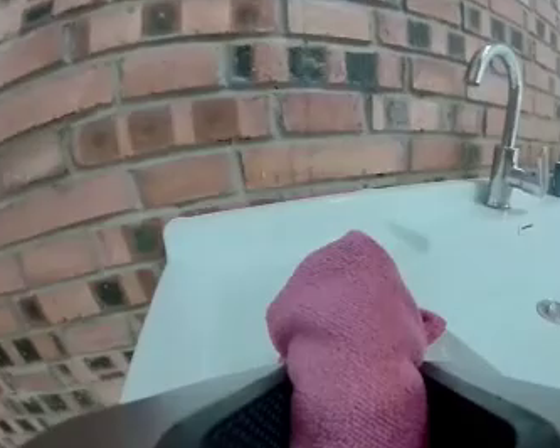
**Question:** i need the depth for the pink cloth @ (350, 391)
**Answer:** roughly 69 mm

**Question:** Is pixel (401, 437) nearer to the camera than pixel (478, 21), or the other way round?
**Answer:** pixel (401, 437)

